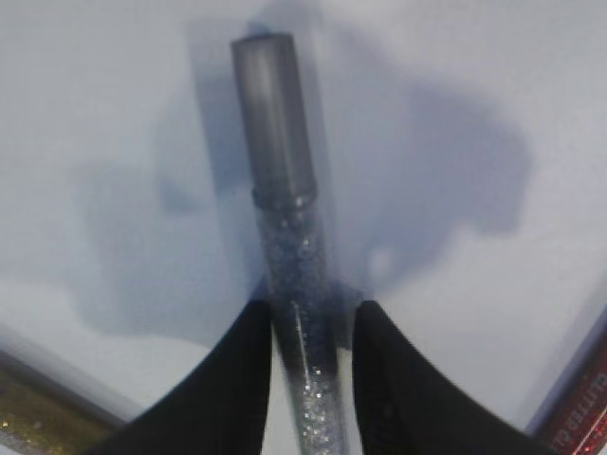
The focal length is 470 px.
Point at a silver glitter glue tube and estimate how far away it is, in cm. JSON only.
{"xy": [266, 70], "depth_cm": 8.3}
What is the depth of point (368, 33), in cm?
9.1
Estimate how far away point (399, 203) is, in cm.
10.7
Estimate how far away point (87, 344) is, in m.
0.116
